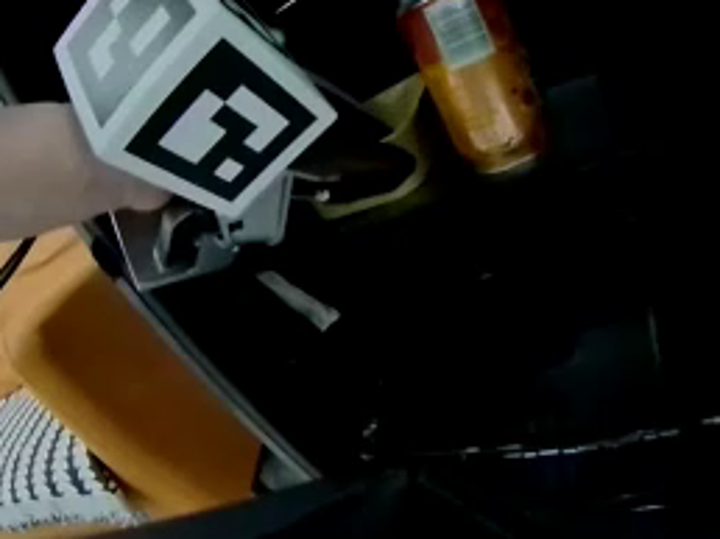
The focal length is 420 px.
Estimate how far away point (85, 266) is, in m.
0.460
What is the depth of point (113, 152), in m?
0.124
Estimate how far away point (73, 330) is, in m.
0.416
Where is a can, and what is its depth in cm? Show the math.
Pixel: (470, 71)
Opposite edges: (430, 94), (524, 52)
Apparent size = √((524 − 430)² + (94 − 52)²) = 103 px
True size ≈ 5.7 cm
Depth = focal length × true size ÷ apparent size = 420 × 5.7 ÷ 103 = 23.2 cm
